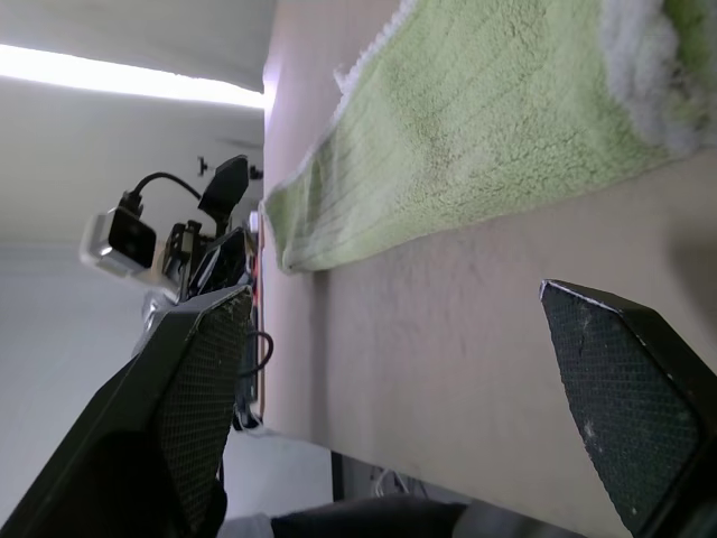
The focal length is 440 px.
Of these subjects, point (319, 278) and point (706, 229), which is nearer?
point (706, 229)

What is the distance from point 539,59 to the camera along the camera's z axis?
114mm

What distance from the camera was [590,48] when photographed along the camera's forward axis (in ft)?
0.316

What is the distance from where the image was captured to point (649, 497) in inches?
2.58

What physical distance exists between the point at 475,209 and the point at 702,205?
0.243ft

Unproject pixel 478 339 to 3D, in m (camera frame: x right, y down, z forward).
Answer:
(0.045, 0.025, 0.156)

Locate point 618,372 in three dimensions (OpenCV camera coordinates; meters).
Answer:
(0.044, 0.017, 0.072)

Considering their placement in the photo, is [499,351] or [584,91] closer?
[584,91]

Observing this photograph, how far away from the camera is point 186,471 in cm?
6.6

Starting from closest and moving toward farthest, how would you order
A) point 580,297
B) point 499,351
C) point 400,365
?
point 580,297, point 499,351, point 400,365

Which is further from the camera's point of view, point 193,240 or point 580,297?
point 193,240

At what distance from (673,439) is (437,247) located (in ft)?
0.425

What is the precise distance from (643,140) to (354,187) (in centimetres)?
18.4

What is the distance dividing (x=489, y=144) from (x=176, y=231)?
1.073 ft

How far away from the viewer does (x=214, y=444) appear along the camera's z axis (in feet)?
0.253

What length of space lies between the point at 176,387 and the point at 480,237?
120 mm

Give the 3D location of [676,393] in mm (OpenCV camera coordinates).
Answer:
(45, 17, 61)

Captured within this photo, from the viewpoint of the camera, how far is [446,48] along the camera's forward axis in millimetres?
157

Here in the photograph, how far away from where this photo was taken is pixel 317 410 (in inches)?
14.93

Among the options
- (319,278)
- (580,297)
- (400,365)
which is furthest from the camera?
(319,278)

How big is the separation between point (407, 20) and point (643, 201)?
0.435 feet

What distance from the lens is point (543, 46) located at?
11.2cm

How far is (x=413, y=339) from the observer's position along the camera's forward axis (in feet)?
0.675
